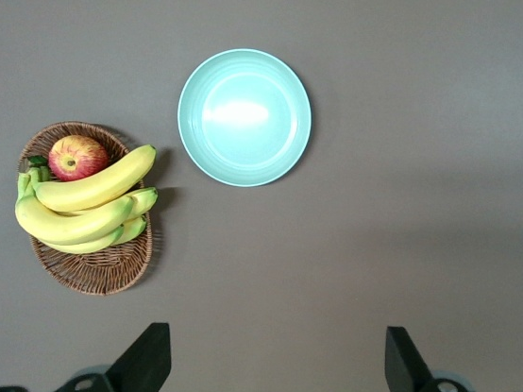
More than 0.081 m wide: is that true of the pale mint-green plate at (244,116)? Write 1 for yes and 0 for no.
1
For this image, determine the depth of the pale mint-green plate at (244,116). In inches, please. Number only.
21.8
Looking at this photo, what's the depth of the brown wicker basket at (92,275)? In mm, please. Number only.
611
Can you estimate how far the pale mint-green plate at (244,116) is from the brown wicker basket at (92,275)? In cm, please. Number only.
37.1
